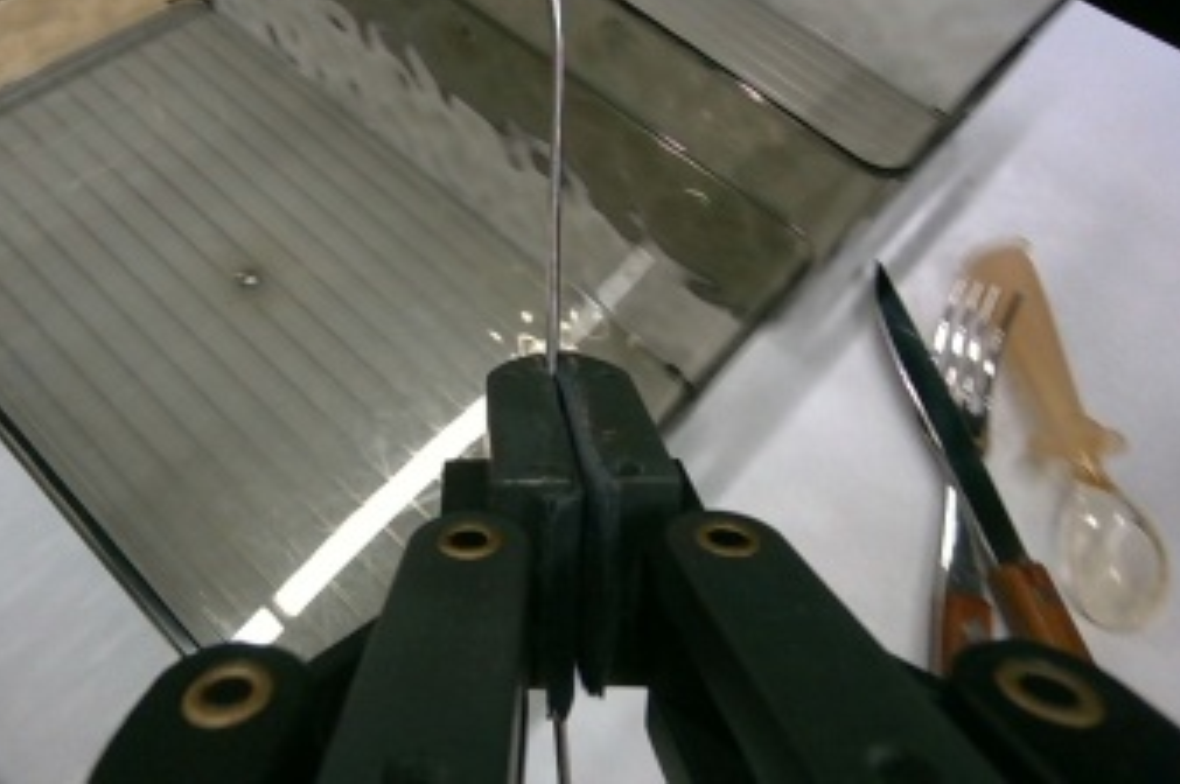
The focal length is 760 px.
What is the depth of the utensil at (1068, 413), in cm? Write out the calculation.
Real size ≈ 12.5 cm
Opposite edges: (1018, 245), (1133, 627)
Size in the image = √((1133 − 1018)² + (627 − 245)²) = 399 px
Distance from the camera = focal length × real size ÷ size in the image = 760 × 12.5 ÷ 399 = 23.8 cm
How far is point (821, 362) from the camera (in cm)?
25.2
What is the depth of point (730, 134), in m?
0.209
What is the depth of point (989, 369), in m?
0.254
